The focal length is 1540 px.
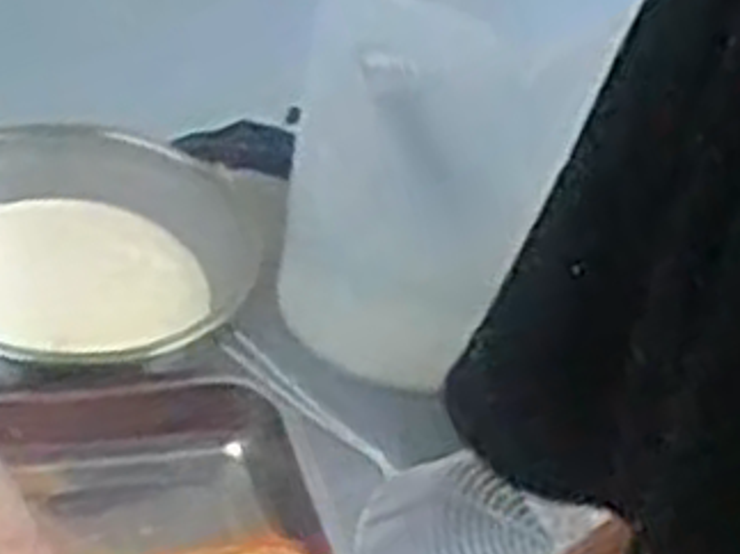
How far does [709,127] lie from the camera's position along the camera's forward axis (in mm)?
355

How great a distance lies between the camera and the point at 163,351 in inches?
34.63

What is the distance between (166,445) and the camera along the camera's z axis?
87.8 centimetres

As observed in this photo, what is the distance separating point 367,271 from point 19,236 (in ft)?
0.74

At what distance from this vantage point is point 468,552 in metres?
0.77

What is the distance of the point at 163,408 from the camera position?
0.88m

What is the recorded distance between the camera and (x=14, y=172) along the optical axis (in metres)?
0.98

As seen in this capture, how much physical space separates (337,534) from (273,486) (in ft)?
0.15

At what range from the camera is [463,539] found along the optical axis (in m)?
0.78

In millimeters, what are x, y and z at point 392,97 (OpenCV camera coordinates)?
(11, -98, 877)

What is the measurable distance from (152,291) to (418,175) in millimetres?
169

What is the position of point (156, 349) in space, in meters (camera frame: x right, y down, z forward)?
(-0.121, 0.041, 0.880)

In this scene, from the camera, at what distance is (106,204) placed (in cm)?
100.9

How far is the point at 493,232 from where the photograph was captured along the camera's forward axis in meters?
0.90

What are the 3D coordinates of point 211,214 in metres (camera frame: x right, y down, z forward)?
(-0.104, -0.042, 1.021)
